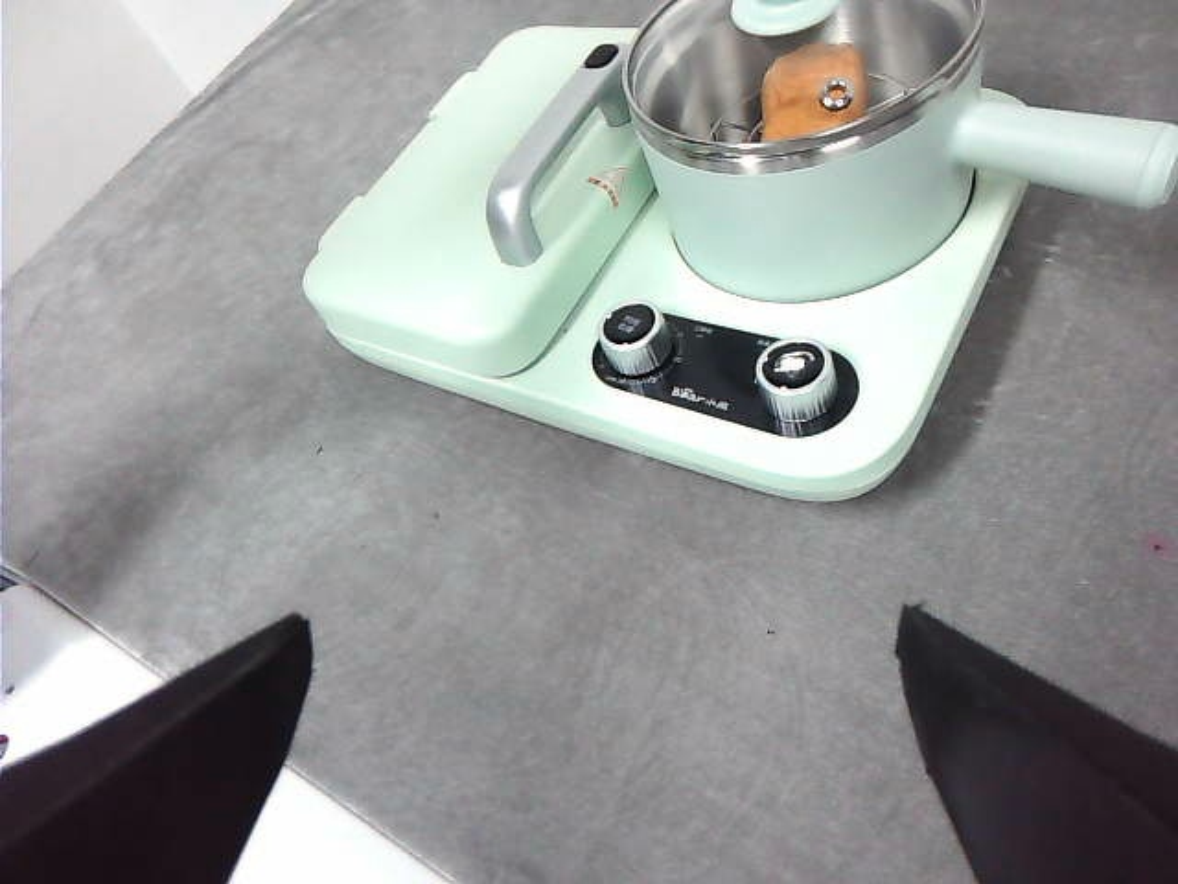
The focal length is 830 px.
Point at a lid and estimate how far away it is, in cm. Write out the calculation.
Location: (696, 69)
Edge pixels: (626, 87), (950, 87)
Apparent size = 950 - 626 = 324 px
True size ≈ 13.7 cm
Distance = focal length · true size / apparent size = 830 · 13.7 / 324 = 35.1 cm
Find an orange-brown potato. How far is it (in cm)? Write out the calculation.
Location: (796, 111)
Edge pixels: (762, 93), (867, 93)
Apparent size = 867 - 762 = 105 px
True size ≈ 4.5 cm
Distance = focal length · true size / apparent size = 830 · 4.5 / 105 = 35.6 cm
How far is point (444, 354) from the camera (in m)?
0.440
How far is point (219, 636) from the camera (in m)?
0.467
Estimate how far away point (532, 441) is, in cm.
47.7
